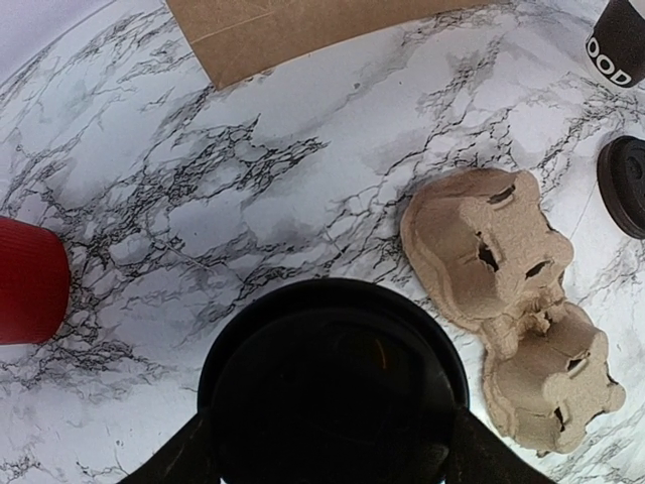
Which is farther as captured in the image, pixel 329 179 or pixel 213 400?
pixel 329 179

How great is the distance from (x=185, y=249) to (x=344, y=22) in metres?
0.21

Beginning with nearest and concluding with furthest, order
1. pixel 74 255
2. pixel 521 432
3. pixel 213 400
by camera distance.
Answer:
pixel 213 400 → pixel 521 432 → pixel 74 255

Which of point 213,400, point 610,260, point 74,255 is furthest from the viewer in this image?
point 74,255

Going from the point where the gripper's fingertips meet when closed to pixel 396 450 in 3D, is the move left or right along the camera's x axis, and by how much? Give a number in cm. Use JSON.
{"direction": "right", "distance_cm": 1.8}

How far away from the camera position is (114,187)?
23.7 centimetres

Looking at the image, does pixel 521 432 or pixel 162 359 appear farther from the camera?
pixel 162 359

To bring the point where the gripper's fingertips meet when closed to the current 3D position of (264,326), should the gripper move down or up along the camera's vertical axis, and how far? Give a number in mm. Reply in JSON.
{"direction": "up", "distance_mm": 32}

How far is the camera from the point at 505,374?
0.18 metres

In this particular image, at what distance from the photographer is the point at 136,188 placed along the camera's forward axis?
235 millimetres

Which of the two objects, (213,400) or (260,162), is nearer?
(213,400)

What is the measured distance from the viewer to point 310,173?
22.8 centimetres

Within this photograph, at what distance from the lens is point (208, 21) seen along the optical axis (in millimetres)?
175

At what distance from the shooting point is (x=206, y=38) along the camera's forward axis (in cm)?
18.9

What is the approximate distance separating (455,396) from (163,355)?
199mm

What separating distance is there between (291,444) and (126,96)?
311 millimetres

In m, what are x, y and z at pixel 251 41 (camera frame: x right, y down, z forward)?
(-0.056, -0.148, 0.210)

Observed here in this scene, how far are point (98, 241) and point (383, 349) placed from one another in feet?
0.81

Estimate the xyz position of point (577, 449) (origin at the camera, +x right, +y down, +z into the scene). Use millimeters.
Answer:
(190, 153, 180)

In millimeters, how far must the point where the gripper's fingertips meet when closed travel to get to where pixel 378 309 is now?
38

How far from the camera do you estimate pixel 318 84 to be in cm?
24.0

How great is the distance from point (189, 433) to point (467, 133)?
244 mm

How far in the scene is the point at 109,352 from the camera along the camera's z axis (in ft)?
0.70

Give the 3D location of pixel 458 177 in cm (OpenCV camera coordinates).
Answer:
(8.4, -4.6, 20.9)

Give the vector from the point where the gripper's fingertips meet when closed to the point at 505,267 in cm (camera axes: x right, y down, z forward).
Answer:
(9.0, -4.3, 6.7)

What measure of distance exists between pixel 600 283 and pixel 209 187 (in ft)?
0.99

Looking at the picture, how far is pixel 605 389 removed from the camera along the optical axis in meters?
0.15
